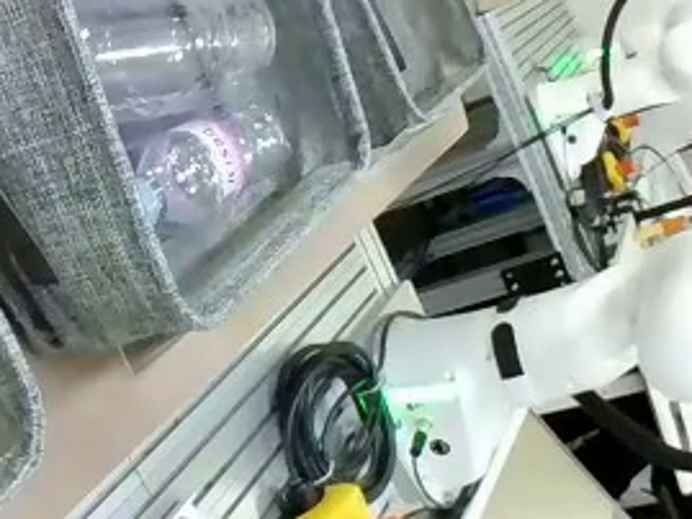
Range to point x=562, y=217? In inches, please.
Looks like 80.1in.
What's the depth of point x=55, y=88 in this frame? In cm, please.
I'd say 36.8cm.
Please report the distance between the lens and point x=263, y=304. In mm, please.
Its depth is about 624mm.
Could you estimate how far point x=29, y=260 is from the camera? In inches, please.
About 15.8in.
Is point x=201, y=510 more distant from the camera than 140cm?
No.
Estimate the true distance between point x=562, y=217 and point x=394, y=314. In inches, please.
approx 42.4in
